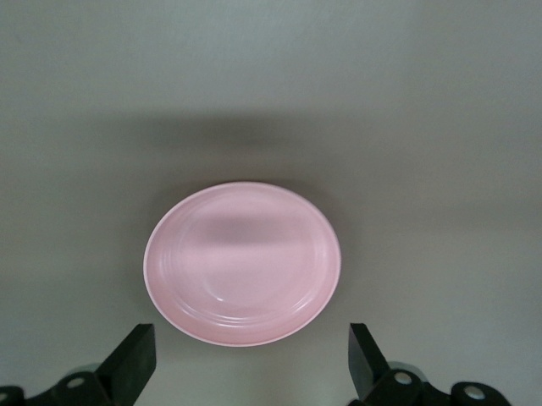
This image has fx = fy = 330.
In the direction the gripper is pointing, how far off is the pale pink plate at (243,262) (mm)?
about 187 millimetres
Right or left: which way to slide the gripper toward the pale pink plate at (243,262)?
left
